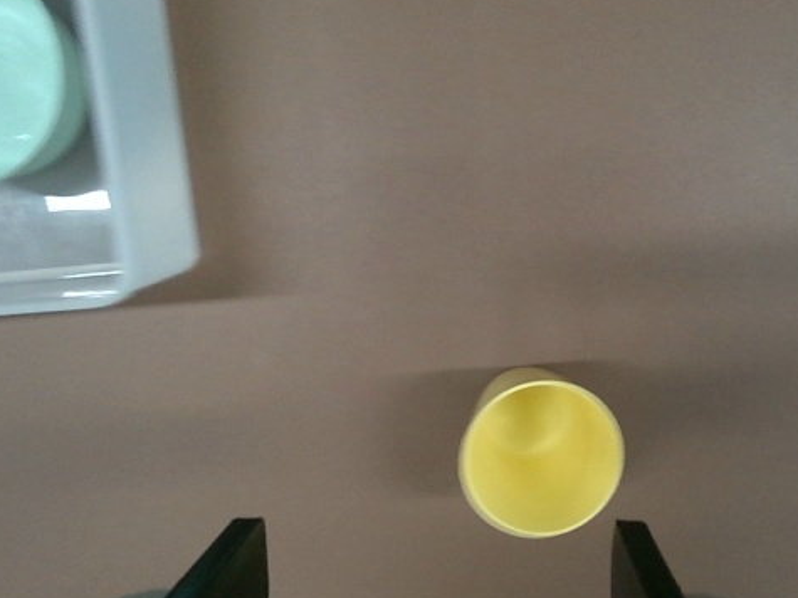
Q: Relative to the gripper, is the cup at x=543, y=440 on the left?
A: no
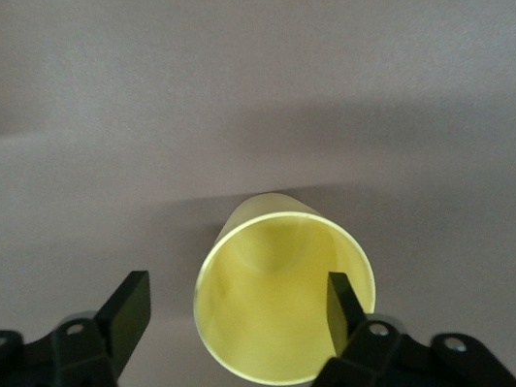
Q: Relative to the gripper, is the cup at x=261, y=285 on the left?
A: no
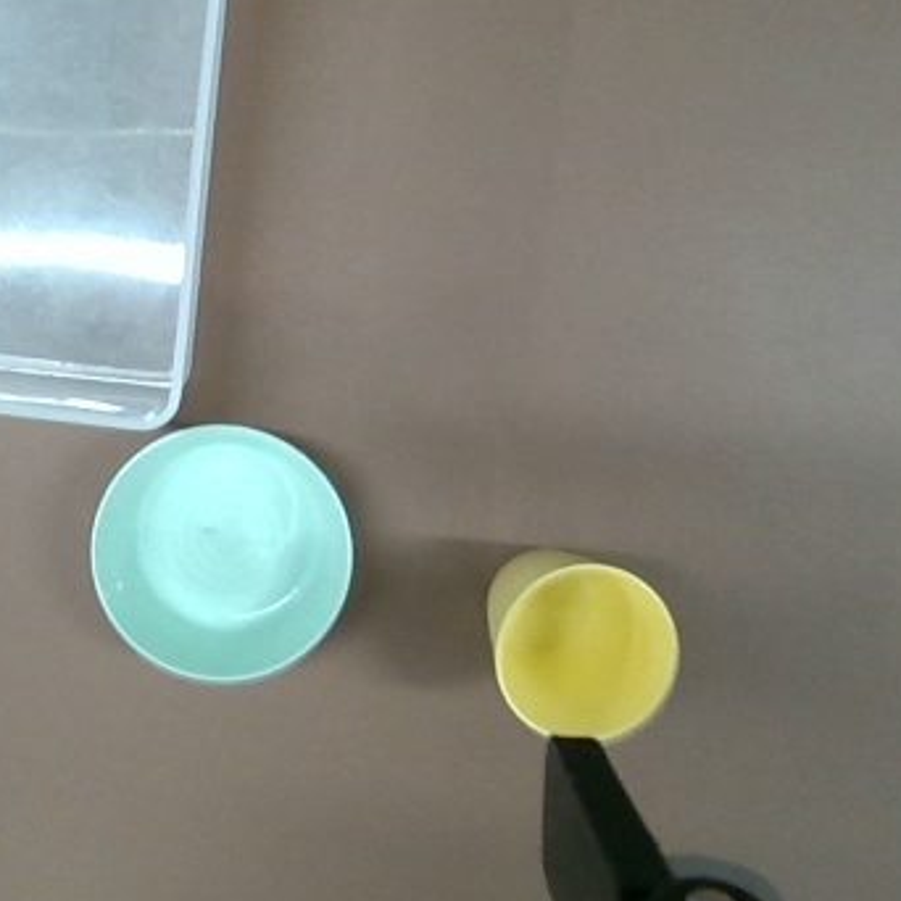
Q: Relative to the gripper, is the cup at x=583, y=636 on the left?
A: no
